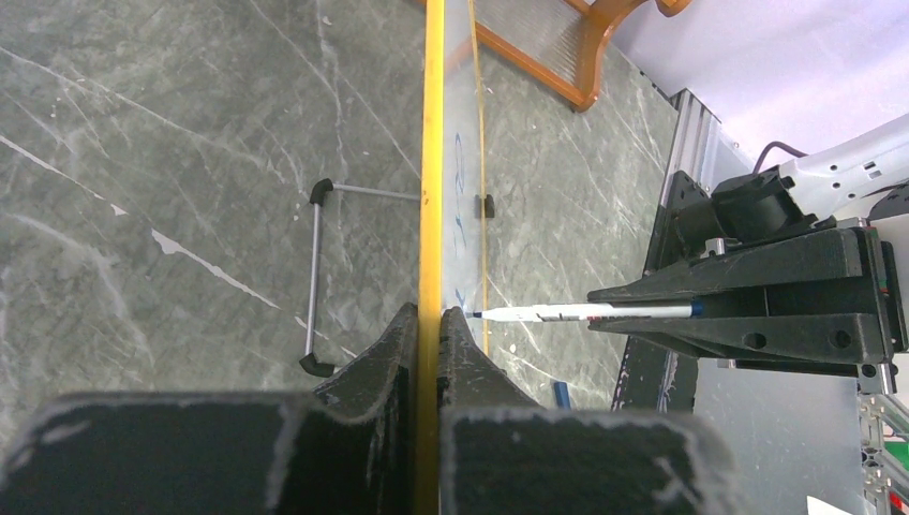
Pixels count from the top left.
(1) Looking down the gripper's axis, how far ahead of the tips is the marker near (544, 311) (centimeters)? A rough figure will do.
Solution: Approx. 6 cm
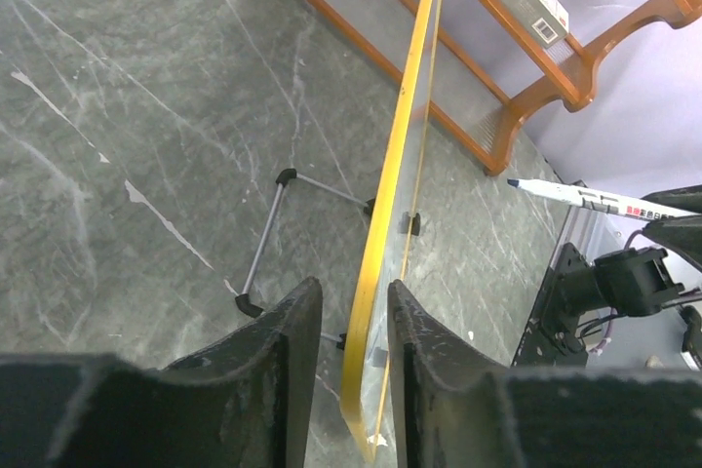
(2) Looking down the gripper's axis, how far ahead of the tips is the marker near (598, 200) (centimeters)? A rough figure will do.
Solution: Approx. 6 cm
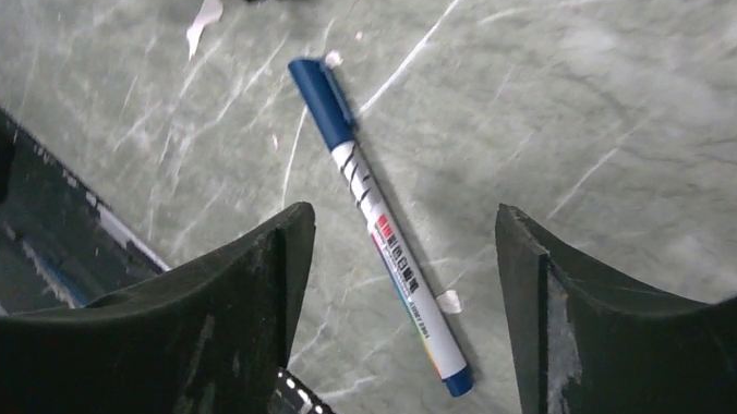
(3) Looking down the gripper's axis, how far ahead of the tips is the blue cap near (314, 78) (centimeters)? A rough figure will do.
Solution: Approx. 6 cm
